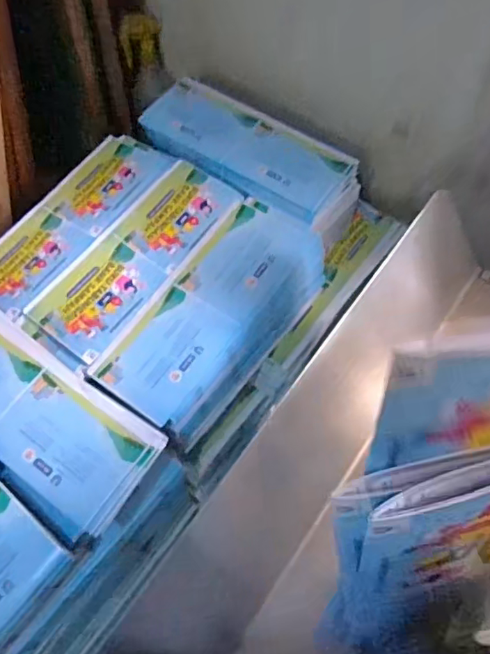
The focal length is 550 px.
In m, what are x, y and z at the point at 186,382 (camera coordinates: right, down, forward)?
(-0.070, 0.065, 0.646)

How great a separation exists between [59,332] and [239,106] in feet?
1.48

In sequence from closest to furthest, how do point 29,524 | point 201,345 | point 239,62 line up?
point 29,524
point 201,345
point 239,62

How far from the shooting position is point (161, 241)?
736 mm

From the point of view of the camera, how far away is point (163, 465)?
670 mm

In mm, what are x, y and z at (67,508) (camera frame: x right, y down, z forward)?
(-182, 185, 558)

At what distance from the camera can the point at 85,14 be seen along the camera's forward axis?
76.6cm

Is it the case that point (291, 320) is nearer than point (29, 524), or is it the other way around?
point (29, 524)

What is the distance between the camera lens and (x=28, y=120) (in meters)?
0.84

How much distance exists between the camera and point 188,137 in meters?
0.82

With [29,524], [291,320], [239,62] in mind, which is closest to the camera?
[29,524]

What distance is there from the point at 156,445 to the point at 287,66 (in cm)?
57.6

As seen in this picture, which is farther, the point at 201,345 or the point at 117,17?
the point at 117,17

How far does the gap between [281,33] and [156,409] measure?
0.54 metres

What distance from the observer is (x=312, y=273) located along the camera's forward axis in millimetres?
760

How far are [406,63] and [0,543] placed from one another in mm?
730

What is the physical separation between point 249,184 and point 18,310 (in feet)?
1.16

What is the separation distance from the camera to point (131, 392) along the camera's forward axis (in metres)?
0.64

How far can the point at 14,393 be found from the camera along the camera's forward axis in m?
0.62

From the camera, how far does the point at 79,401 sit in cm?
60.7

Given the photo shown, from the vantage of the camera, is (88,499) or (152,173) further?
(152,173)

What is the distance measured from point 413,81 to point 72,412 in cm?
59.0

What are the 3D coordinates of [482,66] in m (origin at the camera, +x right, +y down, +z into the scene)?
(0.274, -0.302, 0.653)
